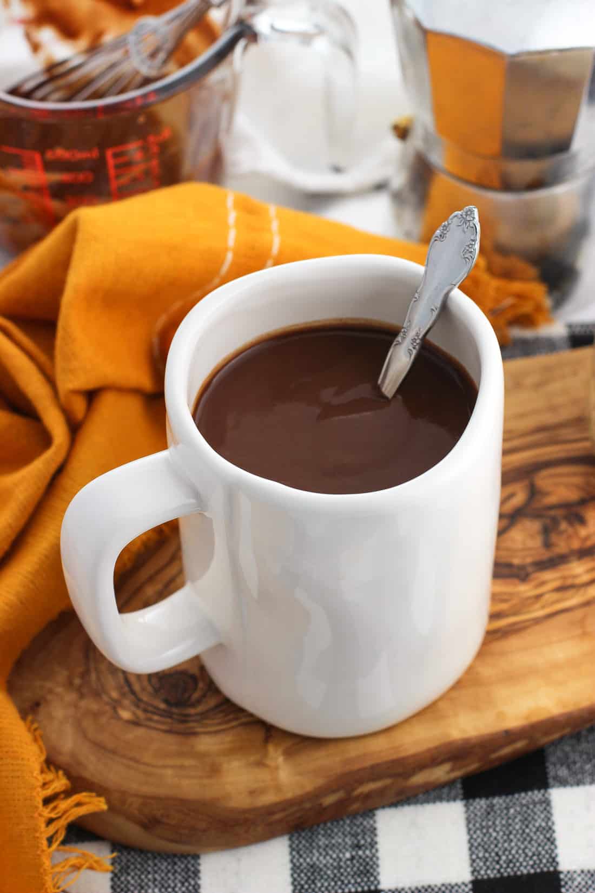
Tell me if the mug rim is wider than 4.2 cm. Reply YES or NO.
Answer: YES
Quick check: width of the mug handle located at x=98, y=557?
Answer: 3.8 cm
Give me the depth of the white ceramic mug.
Answer: 39.9 cm
